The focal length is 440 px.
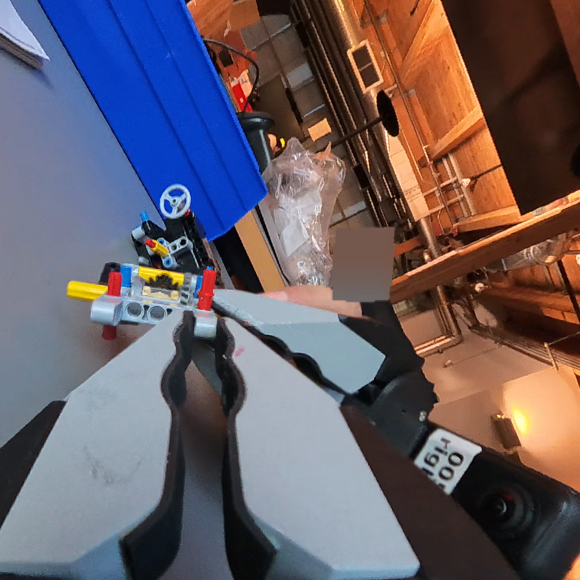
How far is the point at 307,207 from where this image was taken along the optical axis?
31.51 inches

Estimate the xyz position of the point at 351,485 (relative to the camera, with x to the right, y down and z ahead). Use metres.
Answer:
(0.010, 0.035, 0.075)

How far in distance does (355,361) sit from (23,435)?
15.4cm

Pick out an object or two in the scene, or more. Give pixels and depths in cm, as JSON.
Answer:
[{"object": "small brick model", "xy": [147, 295], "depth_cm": 15.2}]

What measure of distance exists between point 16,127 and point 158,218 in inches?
7.70

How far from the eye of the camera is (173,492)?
0.068 m

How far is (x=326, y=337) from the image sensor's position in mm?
190

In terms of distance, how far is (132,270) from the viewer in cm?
15.5

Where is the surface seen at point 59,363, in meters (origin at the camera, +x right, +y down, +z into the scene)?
(-0.096, 0.031, 0.166)

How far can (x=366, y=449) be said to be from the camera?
84 millimetres

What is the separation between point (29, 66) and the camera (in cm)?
28.4

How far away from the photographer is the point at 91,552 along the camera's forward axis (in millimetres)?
55

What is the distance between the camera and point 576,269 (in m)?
5.198
